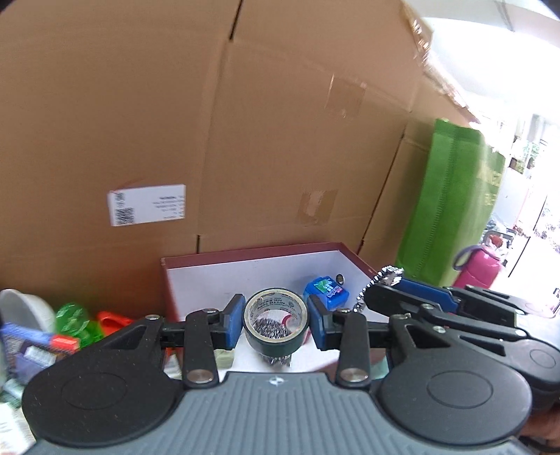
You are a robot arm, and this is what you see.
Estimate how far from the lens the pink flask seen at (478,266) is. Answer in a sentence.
Along the camera's viewing axis, the pink flask seen at (478,266) is 11.6 in out.
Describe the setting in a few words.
Cluttered indoor area with boxes and packaged items
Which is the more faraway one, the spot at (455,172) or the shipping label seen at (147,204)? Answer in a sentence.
Of the spot at (455,172) and the shipping label seen at (147,204), the one sitting further away is the spot at (455,172).
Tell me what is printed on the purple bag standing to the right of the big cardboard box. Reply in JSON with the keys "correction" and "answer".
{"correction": "The bag to the right of the cardboard box is green, not purple.", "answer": "The print on it can't be read clearly."}
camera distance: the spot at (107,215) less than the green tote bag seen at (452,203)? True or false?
True.
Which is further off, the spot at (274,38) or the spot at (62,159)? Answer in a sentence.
Between the spot at (274,38) and the spot at (62,159), the more distant from the lens is the spot at (274,38).
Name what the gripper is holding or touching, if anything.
A small round object with a blue rim
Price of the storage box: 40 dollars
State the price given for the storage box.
40 dollars
